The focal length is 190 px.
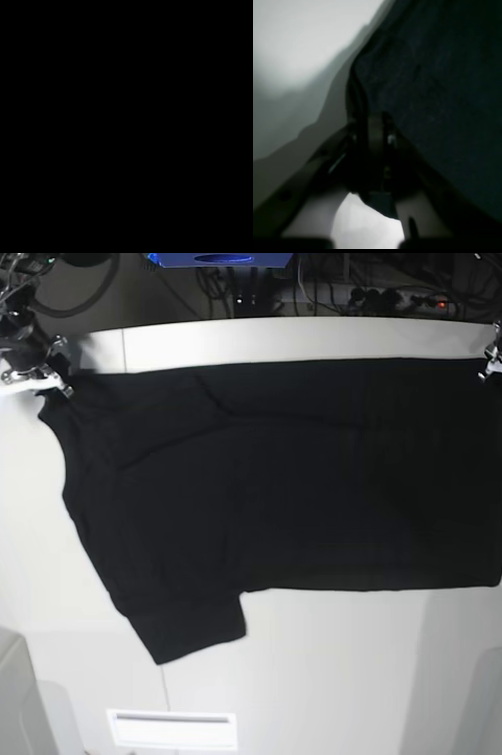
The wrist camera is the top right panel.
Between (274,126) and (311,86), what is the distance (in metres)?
0.035

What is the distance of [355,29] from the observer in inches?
5.33

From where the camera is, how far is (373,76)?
0.128 meters

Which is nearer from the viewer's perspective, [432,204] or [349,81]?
[432,204]

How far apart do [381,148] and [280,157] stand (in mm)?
67

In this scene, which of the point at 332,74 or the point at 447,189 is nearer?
the point at 447,189

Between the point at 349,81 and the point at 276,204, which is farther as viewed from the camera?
the point at 349,81

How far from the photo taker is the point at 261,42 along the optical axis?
114mm

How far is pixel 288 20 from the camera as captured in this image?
0.119m

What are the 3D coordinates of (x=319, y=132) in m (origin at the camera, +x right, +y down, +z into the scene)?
(-0.039, 0.006, 0.127)

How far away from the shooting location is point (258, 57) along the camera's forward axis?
4.48 inches

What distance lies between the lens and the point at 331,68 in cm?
12.9

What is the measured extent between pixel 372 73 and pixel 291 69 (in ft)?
0.171

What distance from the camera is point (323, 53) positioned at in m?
0.127

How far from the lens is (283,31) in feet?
0.388

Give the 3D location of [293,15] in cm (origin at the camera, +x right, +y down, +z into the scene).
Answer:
(-5.4, -7.0, 12.0)

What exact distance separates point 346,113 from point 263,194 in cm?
7.3

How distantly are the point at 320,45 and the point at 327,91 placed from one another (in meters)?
0.031

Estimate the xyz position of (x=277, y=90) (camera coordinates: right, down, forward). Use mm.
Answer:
(-63, -22, 118)

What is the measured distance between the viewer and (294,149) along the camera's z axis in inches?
4.75

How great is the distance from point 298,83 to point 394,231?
0.130 metres
